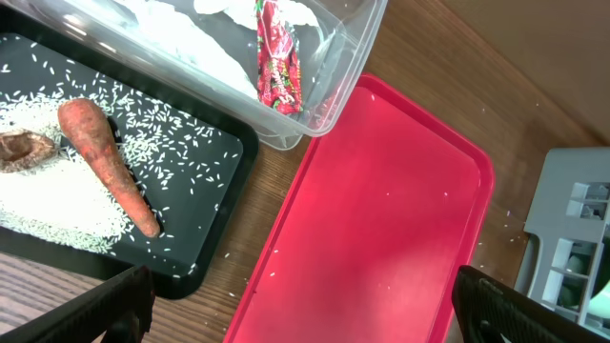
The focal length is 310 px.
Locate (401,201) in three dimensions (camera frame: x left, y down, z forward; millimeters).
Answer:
(-134, 40, 431)

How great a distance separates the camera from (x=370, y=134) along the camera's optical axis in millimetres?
415

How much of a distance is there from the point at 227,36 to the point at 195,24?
3.5cm

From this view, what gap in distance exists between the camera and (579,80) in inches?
19.68

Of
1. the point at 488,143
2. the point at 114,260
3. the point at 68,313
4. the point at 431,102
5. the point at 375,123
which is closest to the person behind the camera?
the point at 68,313

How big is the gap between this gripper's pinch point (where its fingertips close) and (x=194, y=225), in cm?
26.8

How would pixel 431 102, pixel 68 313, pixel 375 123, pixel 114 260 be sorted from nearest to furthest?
pixel 68 313
pixel 114 260
pixel 375 123
pixel 431 102

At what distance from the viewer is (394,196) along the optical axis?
16.78 inches

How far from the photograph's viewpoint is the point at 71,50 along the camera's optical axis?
0.290 m

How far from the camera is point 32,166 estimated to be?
0.922 ft

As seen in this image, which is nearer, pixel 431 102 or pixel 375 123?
pixel 375 123

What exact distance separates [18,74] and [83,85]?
50mm

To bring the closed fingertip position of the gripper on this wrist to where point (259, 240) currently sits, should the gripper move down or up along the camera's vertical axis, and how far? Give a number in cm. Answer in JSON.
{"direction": "down", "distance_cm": 4.5}

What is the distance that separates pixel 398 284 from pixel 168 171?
0.331m

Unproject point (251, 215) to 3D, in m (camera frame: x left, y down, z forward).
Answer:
(0.063, 0.050, 0.359)

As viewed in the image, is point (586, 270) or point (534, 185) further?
point (534, 185)

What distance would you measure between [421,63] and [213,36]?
11.67 inches

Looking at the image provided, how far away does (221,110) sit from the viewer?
320 millimetres

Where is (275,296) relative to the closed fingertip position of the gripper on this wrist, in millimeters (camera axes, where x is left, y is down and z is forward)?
(34, 113, 269)

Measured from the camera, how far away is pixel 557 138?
56.1 cm

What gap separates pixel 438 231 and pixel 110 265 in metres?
0.417

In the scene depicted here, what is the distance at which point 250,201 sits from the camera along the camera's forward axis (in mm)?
359

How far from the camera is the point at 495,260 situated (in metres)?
0.496

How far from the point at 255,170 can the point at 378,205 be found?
0.566 feet

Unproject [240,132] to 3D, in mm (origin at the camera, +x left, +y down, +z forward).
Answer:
(71, -44, 340)

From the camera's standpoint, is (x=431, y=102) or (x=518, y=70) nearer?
(x=431, y=102)

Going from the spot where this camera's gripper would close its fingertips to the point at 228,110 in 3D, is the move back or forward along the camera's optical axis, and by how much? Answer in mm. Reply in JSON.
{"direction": "forward", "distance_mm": 232}
